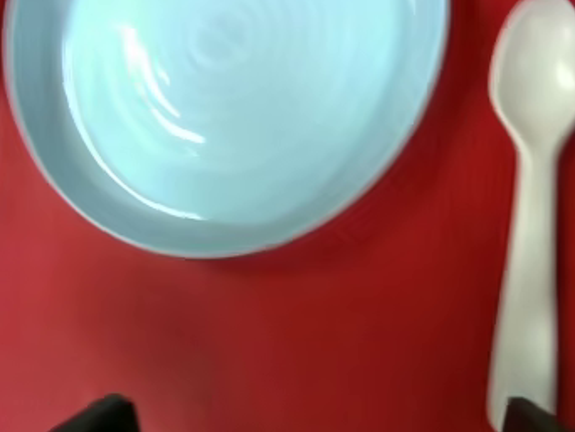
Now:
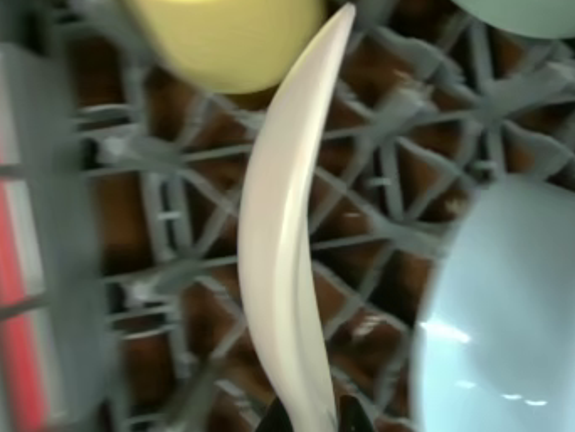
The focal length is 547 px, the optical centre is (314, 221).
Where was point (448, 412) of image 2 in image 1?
out of view
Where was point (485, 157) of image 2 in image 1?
out of view
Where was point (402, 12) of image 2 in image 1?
out of view
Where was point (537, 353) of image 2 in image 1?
out of view
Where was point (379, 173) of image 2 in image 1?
out of view
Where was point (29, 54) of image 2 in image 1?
out of view
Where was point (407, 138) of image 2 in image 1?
out of view
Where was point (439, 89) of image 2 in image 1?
out of view
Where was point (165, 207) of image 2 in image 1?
out of view
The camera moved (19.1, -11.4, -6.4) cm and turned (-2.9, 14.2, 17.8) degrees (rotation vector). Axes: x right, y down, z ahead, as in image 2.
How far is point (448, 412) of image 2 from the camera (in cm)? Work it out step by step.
Same point in image 1: out of view, so can't triangulate
Depth ≈ 17.4 cm
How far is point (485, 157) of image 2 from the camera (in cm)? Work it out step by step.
Same point in image 1: out of view, so can't triangulate
Depth ≈ 26.1 cm
